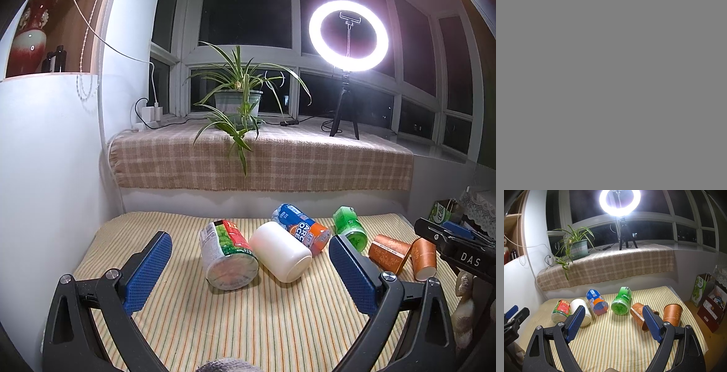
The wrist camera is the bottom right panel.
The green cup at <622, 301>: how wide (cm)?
It measures about 6 centimetres.

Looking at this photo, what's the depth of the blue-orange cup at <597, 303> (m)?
Looks like 0.30 metres.

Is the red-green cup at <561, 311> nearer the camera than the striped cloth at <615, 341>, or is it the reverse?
That would be the striped cloth.

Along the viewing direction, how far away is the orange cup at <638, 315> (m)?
Around 0.23 metres.

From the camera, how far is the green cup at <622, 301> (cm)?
29 centimetres, roughly.

